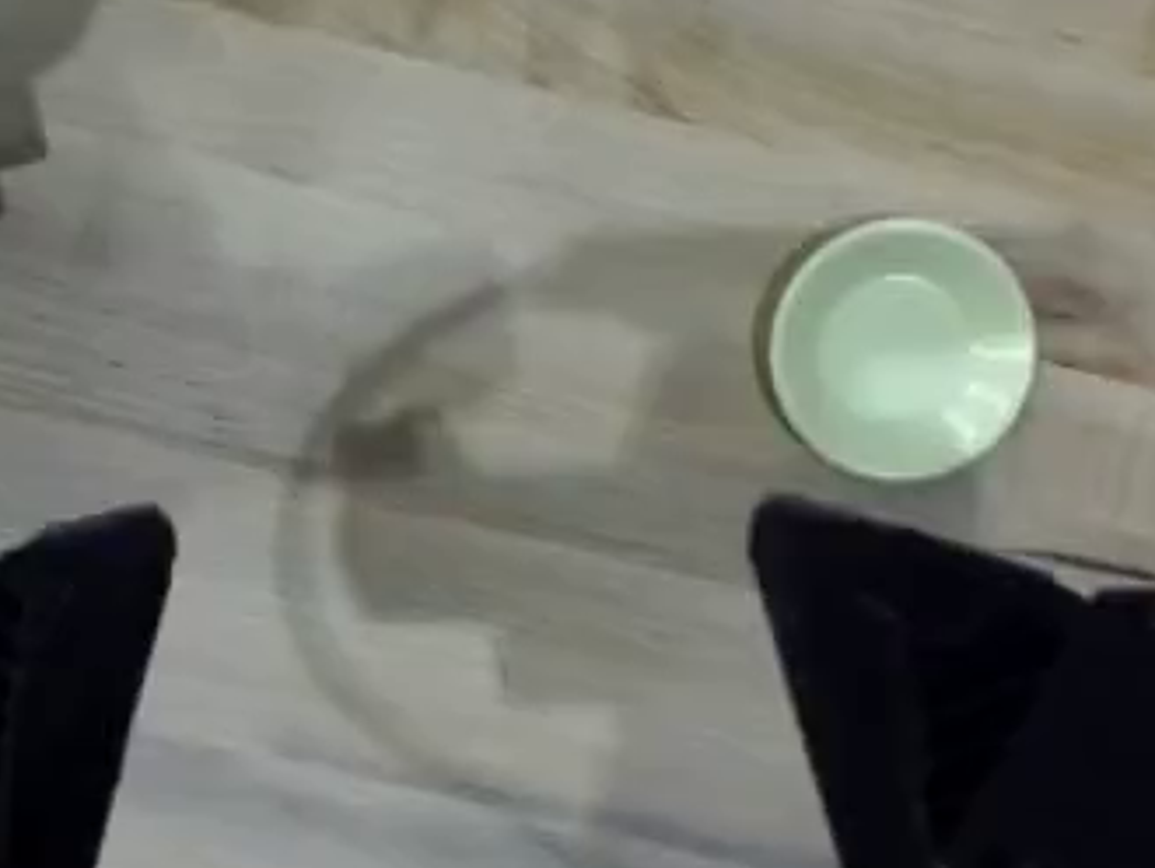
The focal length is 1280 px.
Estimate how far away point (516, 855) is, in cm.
41.7
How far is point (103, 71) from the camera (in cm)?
39.9
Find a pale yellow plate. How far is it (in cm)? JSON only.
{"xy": [901, 323], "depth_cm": 39.1}
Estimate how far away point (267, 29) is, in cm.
39.6
